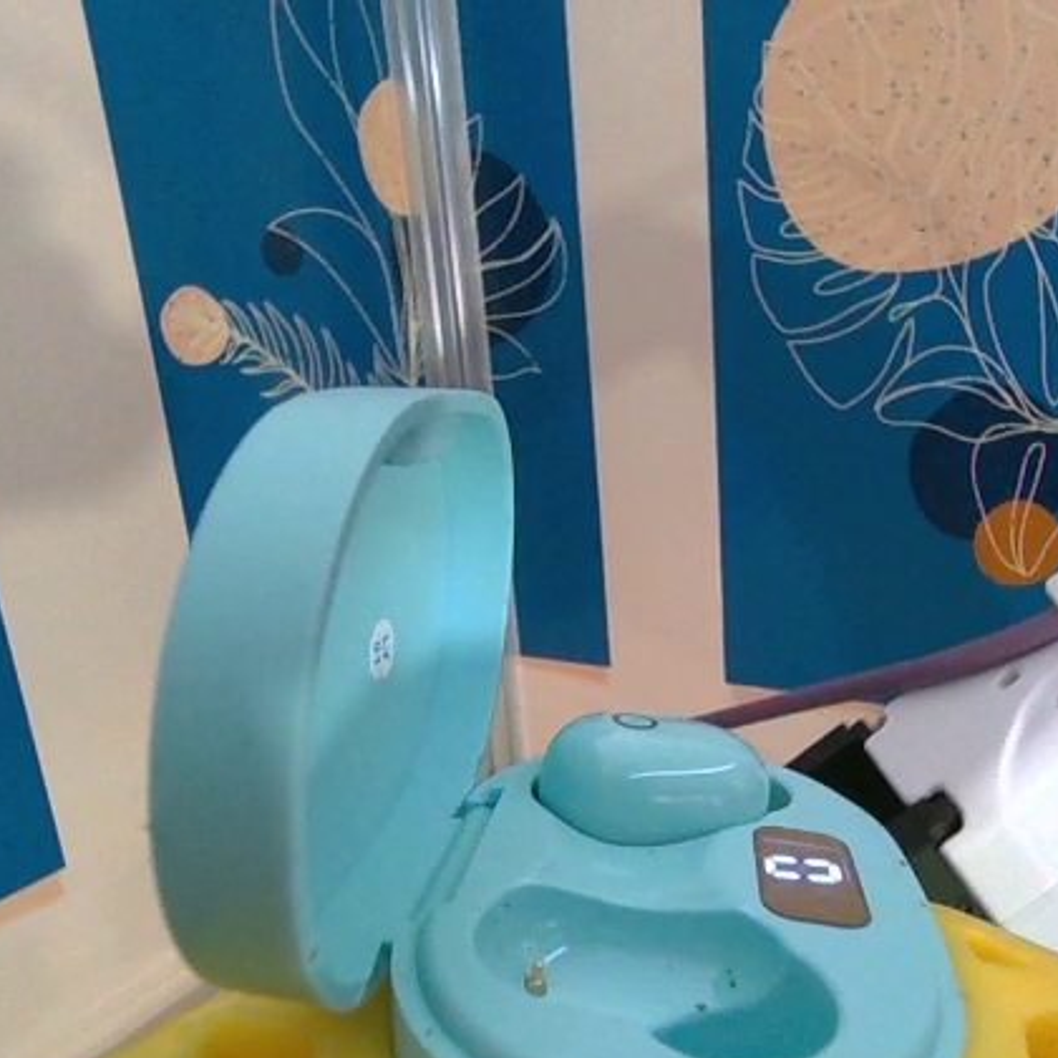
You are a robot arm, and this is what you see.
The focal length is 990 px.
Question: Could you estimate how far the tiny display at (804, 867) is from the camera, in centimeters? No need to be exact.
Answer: It's roughly 8cm from the lens.

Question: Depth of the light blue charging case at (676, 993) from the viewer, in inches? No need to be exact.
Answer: 3in, roughly.

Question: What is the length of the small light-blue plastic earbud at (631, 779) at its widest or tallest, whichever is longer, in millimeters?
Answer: It comes to about 21mm.

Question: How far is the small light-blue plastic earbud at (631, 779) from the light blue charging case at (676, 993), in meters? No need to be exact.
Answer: Around 0.02m.

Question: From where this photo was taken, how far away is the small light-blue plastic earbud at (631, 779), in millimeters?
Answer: About 85mm from the camera.

